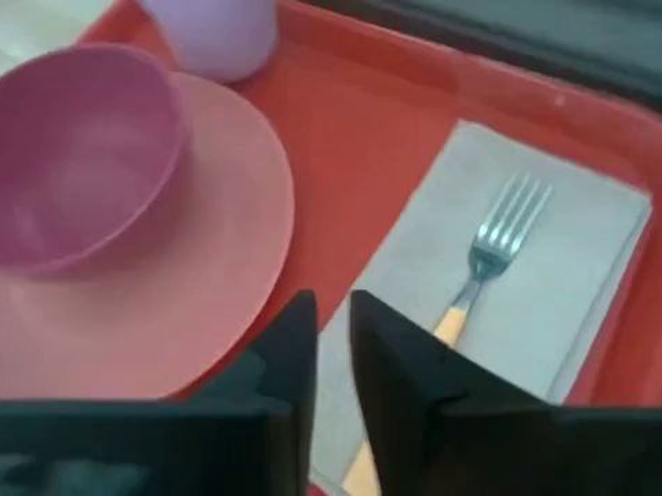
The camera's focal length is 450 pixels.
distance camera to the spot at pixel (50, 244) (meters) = 0.266
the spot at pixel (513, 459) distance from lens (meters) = 0.046
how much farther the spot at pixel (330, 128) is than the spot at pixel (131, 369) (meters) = 0.073
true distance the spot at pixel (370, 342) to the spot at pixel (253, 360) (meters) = 0.028
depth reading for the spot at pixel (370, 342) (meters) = 0.089
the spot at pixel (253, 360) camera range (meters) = 0.070
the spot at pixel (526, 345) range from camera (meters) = 0.251
